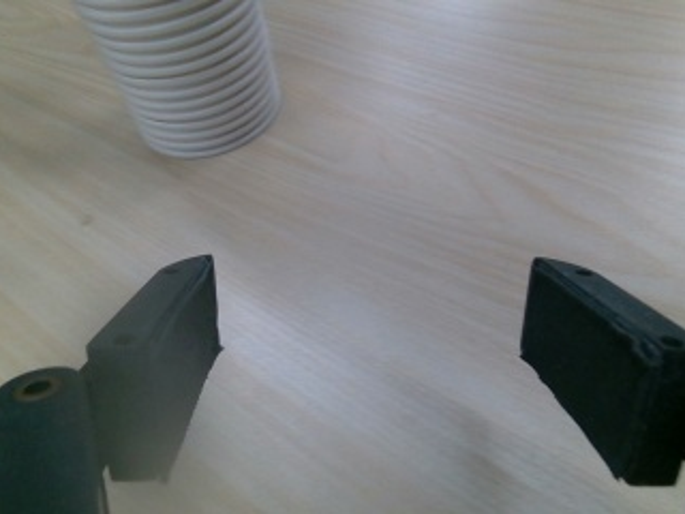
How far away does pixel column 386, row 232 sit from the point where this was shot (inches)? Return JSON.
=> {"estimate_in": 7.0}
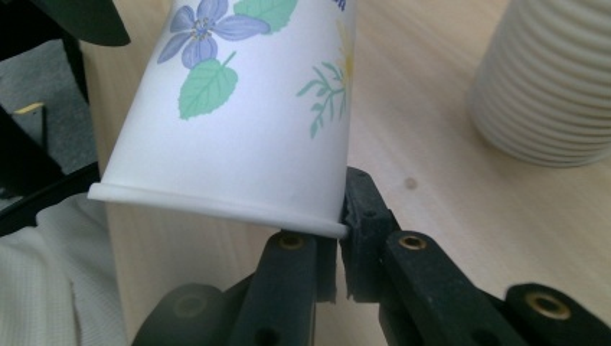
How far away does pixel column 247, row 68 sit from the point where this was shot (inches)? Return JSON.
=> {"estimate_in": 2.9}
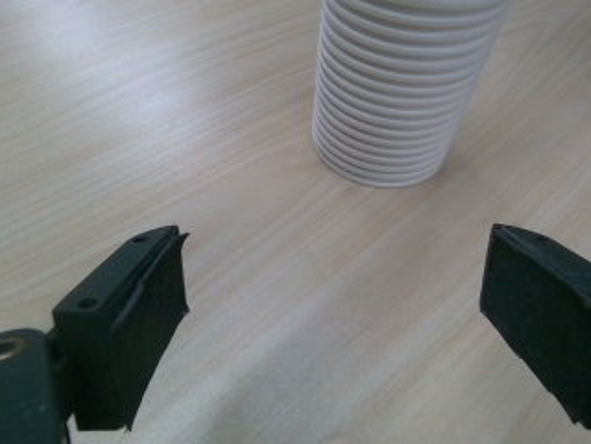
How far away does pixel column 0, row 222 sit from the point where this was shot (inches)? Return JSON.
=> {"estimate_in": 6.9}
